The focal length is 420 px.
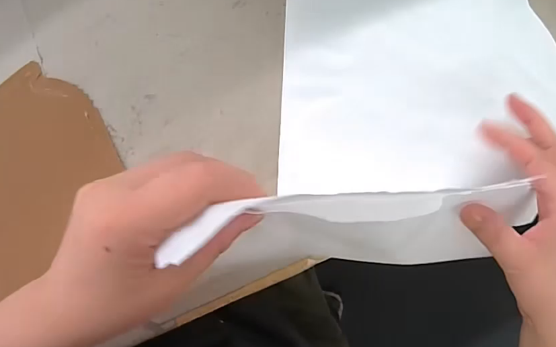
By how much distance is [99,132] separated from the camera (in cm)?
29.4

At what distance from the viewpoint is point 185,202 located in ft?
0.56

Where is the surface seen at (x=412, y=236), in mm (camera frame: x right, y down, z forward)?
(78, 36, 230)

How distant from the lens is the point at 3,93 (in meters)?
0.30

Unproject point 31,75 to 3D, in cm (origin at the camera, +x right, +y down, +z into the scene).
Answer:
(-20.6, -9.0, 29.9)

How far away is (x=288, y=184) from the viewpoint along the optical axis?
0.28 metres

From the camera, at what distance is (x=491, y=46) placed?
0.28 meters

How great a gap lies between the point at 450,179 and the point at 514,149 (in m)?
0.06

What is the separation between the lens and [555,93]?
0.28 metres

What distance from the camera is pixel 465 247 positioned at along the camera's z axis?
23.3 cm

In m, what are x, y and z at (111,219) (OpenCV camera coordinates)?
(-0.069, 0.017, 0.161)

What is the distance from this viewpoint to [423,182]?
0.28 metres

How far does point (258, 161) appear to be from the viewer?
28.6 cm
